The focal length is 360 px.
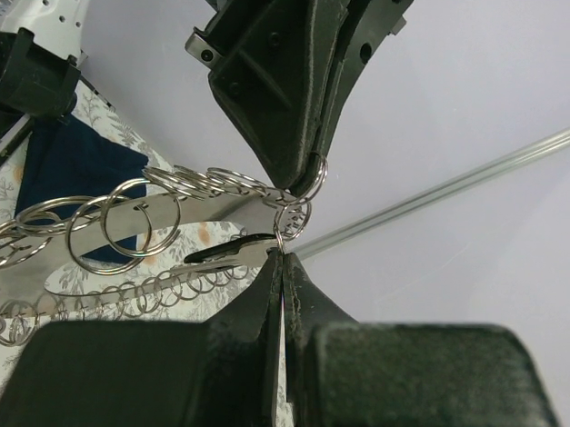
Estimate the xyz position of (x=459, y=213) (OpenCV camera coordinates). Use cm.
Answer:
(44.1, 0.1, 89.3)

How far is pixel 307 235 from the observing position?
104.5 cm

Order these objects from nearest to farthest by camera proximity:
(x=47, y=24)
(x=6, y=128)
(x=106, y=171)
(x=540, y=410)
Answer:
(x=540, y=410) → (x=47, y=24) → (x=6, y=128) → (x=106, y=171)

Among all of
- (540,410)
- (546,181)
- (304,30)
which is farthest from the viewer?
(546,181)

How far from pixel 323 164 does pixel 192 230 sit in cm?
63.1

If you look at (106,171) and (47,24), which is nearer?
(47,24)

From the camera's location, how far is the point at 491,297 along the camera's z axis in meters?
0.735

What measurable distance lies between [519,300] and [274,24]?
0.765 metres

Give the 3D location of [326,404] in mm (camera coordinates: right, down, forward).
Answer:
(4, 16, 30)

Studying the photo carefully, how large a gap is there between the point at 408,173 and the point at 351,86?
2.623 feet

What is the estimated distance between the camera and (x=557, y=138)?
0.851 metres

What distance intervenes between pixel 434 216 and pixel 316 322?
0.933m

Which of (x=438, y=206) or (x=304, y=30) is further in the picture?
(x=438, y=206)

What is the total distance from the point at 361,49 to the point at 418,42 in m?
0.620

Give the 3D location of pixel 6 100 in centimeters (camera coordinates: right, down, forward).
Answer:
(-28.6, -11.6, 36.3)

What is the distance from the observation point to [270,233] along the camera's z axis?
16.4 centimetres

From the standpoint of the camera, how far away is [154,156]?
0.727 m

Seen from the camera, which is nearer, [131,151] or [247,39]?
[247,39]

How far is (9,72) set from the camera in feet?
1.128

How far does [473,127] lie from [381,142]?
21.7 centimetres

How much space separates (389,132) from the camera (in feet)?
2.713

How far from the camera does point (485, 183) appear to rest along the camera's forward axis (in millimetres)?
907

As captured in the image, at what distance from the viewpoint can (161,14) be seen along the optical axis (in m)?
0.631
